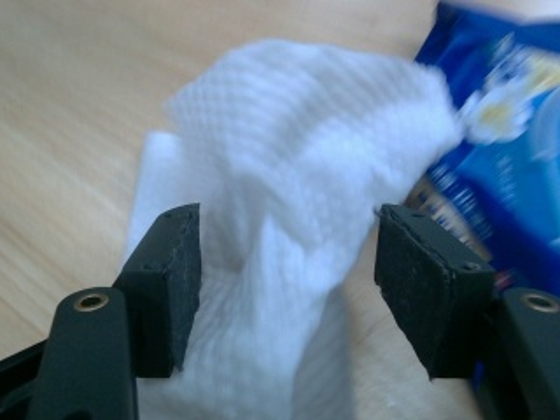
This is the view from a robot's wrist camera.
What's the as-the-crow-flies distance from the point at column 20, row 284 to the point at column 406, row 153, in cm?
Approx. 12.6 cm
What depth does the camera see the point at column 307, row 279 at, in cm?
Approx. 9.7 cm
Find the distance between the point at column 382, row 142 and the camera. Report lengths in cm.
Approx. 11.6 cm
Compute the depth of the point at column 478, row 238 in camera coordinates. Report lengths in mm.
Approx. 121 mm
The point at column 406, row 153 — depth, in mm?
Approx. 116 mm
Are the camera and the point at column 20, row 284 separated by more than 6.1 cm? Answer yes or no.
Yes
